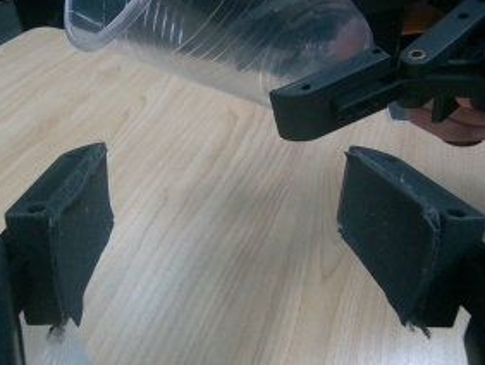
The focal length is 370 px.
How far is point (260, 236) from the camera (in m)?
0.27
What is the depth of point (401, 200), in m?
0.08
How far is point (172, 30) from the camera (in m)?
0.09
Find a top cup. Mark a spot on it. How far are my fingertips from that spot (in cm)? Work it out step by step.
Where the fingertips would meet: at (222, 183), depth ≈ 11.4 cm
Top cup: at (243, 19), depth ≈ 9.8 cm
Forward = object depth − fingertip depth = 9.8 − 11.4 = -1.6 cm
Right of the fingertips ≈ 0.4 cm
Down from the fingertips ≈ -4.4 cm
Distance = √(forward² + right² + down²) = √((-1.6)² + 0.4² + (-4.4)²) = 4.7 cm
